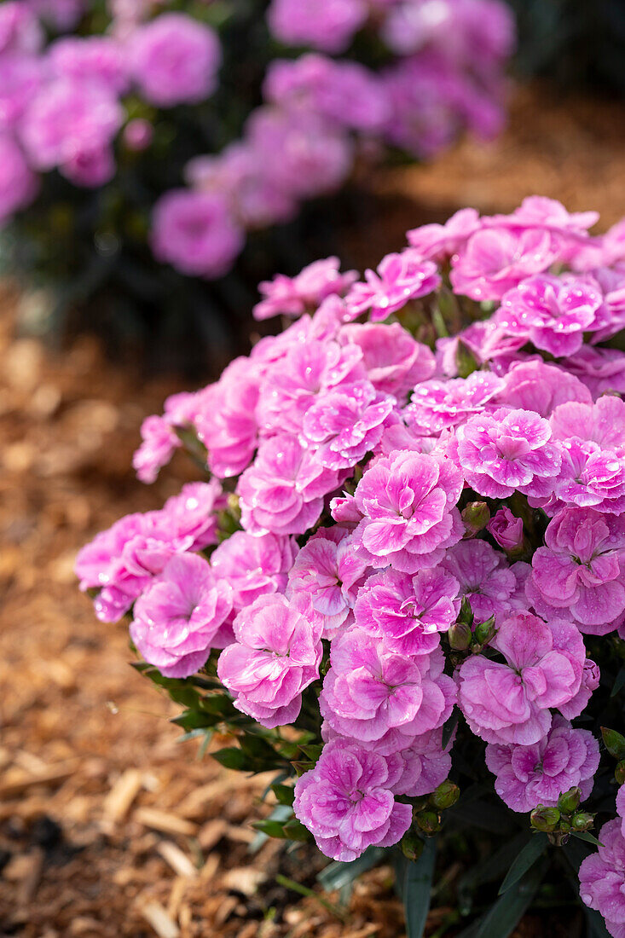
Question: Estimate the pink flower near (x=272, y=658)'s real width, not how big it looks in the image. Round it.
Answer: Approximately 4 cm.

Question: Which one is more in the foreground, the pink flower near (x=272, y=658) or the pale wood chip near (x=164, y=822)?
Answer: The pink flower.

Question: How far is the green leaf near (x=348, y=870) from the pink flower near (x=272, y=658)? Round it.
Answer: Approximately 11 cm.

